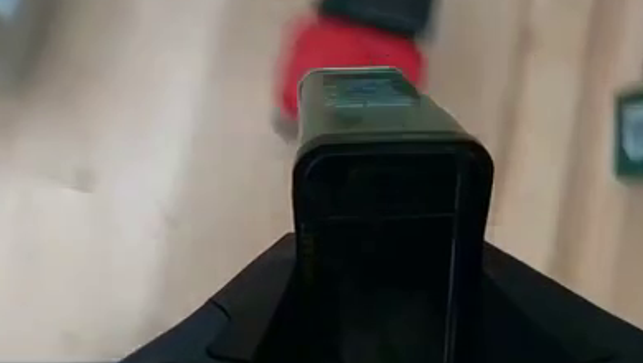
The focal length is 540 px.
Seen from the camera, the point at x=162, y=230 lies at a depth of 309 millimetres.
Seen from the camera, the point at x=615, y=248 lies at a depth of 345 millimetres.
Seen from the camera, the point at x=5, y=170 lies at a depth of 299 millimetres.
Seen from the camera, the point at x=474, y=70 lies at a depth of 336 millimetres.
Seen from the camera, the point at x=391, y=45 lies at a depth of 246 millimetres.
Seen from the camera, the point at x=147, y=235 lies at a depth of 307 millimetres.
